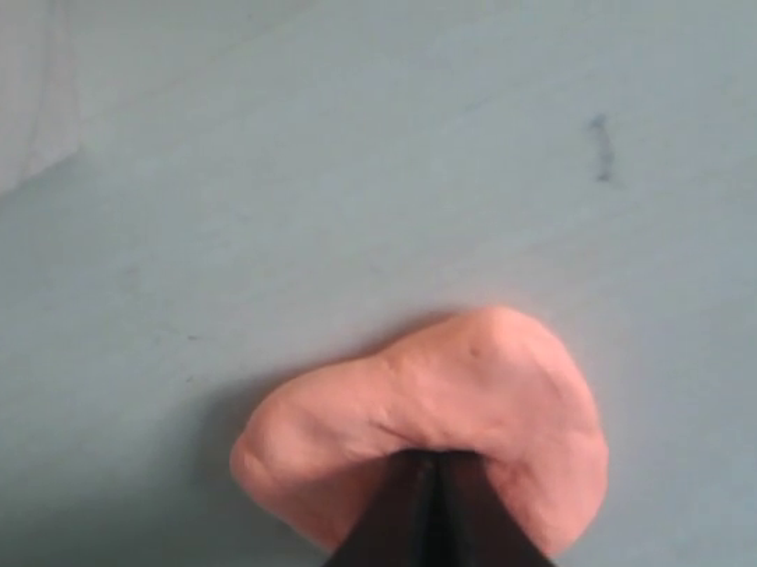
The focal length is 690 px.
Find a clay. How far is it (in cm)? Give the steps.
Location: (483, 383)
Opposite edges: (247, 423), (600, 432)
Apparent span = sqrt((600 - 247)^2 + (432 - 423)^2) = 353 px
Physical span: about 6.1 cm
Depth = focal length * physical span / apparent span = 690 * 6.1 / 353 = 11.9 cm
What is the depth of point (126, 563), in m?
0.140
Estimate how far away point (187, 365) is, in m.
0.120
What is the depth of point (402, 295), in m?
0.116
